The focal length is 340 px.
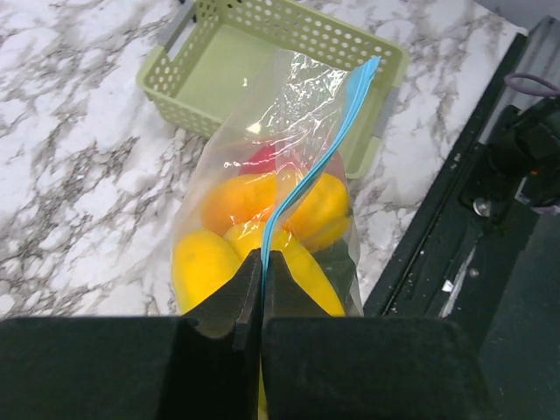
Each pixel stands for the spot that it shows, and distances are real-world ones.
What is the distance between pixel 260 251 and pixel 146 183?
363 mm

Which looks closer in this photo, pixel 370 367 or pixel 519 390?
pixel 370 367

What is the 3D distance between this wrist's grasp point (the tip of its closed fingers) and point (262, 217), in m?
0.04

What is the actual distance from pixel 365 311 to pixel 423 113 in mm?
318

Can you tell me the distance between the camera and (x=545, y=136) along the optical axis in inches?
15.60

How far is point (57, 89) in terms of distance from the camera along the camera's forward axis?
1.567 ft

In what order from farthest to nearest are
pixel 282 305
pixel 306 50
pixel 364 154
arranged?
pixel 306 50
pixel 364 154
pixel 282 305

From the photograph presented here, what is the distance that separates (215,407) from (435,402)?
0.04 meters

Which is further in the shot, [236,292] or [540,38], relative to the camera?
[540,38]

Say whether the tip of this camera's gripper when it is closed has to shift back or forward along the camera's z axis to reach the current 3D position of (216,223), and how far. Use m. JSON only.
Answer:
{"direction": "forward", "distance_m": 0.036}

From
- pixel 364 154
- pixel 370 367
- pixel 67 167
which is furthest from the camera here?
pixel 67 167

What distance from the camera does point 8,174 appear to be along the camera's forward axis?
438 mm

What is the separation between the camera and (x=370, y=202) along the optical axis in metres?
0.48

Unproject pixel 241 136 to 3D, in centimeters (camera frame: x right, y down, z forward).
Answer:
(-2.4, -4.5, 19.9)

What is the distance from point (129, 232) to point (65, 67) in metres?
0.27

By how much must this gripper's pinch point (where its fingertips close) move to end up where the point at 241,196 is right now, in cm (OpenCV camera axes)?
(-1.5, -2.8, 3.7)

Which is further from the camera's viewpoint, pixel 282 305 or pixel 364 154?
pixel 364 154

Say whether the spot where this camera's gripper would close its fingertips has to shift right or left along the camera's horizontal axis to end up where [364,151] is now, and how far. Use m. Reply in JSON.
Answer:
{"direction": "right", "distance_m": 0.106}

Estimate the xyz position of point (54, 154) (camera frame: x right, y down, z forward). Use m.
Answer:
(-0.304, -0.080, 0.452)

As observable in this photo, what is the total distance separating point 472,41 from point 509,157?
247 mm

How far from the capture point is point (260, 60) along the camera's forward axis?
1.718ft

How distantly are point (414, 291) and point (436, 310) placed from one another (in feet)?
0.12

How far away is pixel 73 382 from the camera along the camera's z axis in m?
0.03

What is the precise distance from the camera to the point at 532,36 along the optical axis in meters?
0.60

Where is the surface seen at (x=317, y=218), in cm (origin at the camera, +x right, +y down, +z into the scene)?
(1.9, 0.2, 19.2)

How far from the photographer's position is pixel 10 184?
43.5 cm

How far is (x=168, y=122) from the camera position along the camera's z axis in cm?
48.0
